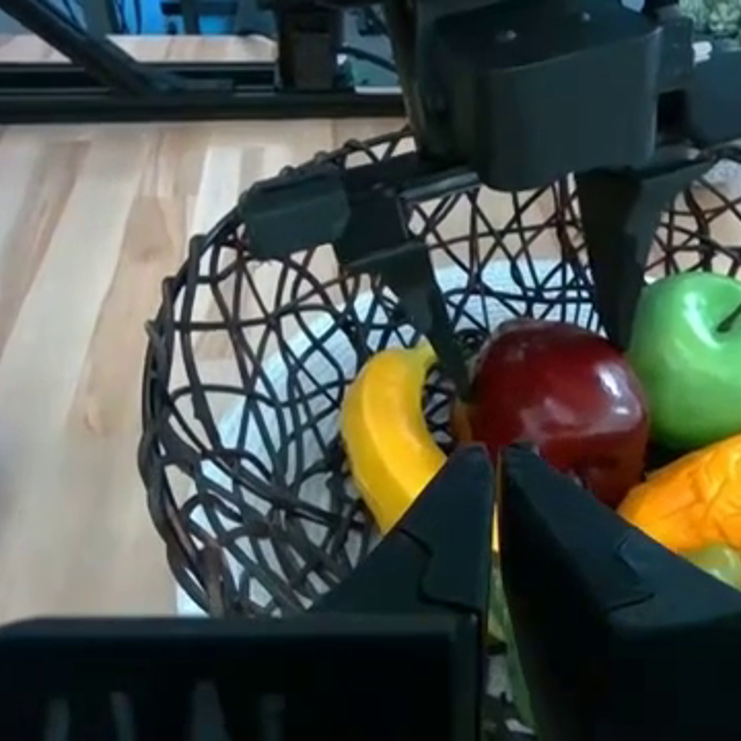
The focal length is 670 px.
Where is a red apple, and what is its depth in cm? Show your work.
Pixel: (554, 387)
Opposite edges: (475, 363), (646, 439)
Apparent size = √((646 − 475)² + (439 − 363)²) = 187 px
True size ≈ 7.3 cm
Distance from the camera = focal length × true size ÷ apparent size = 670 × 7.3 ÷ 187 = 26.2 cm
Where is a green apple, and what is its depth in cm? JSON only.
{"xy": [709, 357], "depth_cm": 27.3}
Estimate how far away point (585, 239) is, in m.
0.268
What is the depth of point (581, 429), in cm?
25.0
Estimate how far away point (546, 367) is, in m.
0.259
